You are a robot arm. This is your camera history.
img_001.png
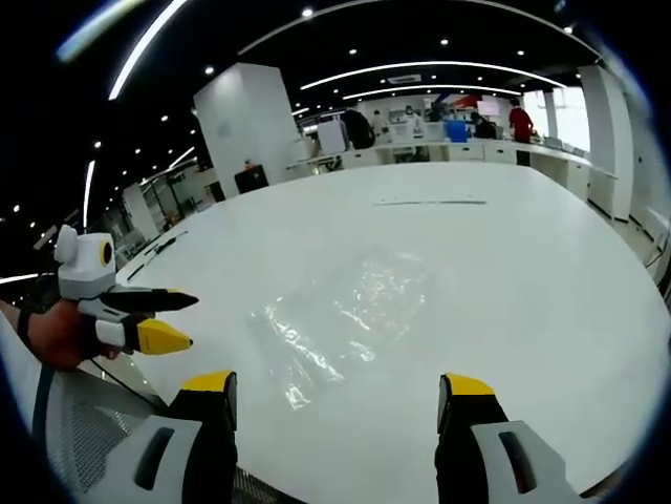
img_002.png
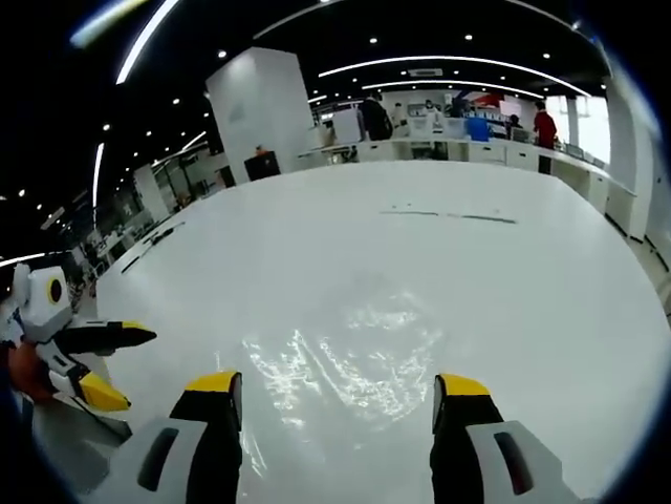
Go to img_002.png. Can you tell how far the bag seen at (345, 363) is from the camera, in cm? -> 19.8
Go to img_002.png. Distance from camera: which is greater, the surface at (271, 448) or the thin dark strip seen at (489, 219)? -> thin dark strip seen at (489, 219)
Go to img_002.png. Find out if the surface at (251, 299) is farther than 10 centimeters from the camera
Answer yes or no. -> Yes.
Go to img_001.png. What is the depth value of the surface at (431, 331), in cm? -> 21.0
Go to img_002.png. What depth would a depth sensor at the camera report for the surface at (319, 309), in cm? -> 26.7
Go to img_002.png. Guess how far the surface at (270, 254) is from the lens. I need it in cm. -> 41.2
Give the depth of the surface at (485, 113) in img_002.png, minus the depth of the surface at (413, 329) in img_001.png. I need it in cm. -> 264.7
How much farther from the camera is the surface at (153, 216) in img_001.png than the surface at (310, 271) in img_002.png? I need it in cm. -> 346.9
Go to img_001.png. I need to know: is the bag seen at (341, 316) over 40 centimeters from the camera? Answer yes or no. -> No.
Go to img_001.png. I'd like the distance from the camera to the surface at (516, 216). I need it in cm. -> 35.5
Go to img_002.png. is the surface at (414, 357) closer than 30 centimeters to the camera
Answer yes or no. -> Yes.
